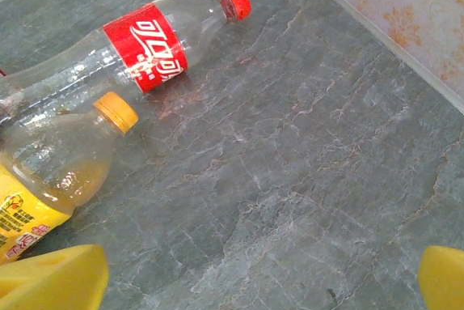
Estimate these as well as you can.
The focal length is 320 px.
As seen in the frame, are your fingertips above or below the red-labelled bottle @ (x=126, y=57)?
below

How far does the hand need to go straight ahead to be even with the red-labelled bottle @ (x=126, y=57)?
17.9 centimeters

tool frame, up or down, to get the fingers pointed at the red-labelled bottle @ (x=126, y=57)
up

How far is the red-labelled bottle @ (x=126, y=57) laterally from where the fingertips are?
10.5 centimeters left

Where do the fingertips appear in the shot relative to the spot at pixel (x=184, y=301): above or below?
above

